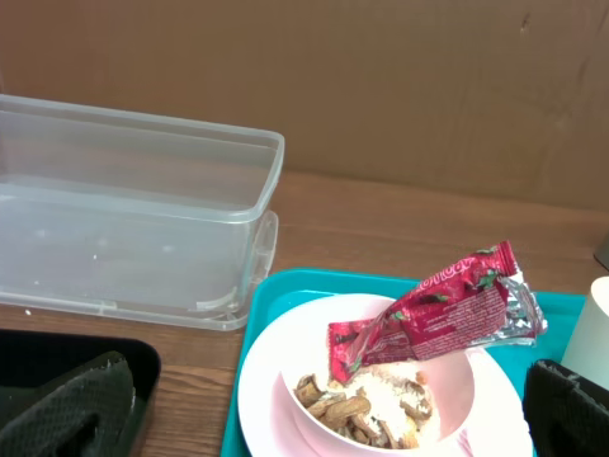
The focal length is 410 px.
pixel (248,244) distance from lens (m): 0.296
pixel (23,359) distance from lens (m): 0.257
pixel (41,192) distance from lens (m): 0.280
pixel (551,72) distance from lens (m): 0.522
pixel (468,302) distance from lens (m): 0.225
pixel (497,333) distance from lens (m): 0.222
